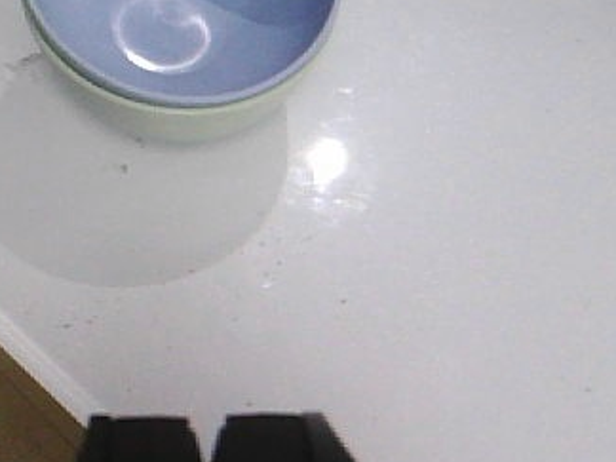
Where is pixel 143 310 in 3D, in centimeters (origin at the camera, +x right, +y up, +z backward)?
(-6.8, -3.3, -38.3)

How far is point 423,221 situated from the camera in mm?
427

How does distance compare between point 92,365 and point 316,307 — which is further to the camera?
point 316,307

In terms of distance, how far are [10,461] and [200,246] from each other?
78.5 cm

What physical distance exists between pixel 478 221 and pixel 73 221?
180 mm

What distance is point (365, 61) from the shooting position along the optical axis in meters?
0.463

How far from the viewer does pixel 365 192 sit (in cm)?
42.8

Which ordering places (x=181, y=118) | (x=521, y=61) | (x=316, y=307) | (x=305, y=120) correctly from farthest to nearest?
1. (x=521, y=61)
2. (x=305, y=120)
3. (x=316, y=307)
4. (x=181, y=118)

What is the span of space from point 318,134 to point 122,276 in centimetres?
11.6

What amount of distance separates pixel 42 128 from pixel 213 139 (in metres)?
0.078

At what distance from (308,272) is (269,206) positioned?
0.036 meters

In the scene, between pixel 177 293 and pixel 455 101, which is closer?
pixel 177 293

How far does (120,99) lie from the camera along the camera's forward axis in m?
0.363

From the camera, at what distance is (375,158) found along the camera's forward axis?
438 mm

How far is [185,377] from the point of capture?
0.374 meters

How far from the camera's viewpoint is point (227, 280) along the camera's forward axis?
397 millimetres

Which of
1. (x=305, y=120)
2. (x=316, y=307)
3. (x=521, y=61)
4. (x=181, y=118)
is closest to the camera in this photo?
(x=181, y=118)

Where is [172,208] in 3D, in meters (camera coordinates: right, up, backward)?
(-0.060, 0.010, -0.408)

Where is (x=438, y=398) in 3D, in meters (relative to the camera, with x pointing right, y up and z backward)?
(0.052, -0.068, -0.389)

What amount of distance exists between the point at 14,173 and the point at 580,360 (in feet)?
0.833

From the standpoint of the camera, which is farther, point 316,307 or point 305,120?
point 305,120

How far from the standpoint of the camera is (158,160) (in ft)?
1.370

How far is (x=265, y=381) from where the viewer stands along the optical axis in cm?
37.9
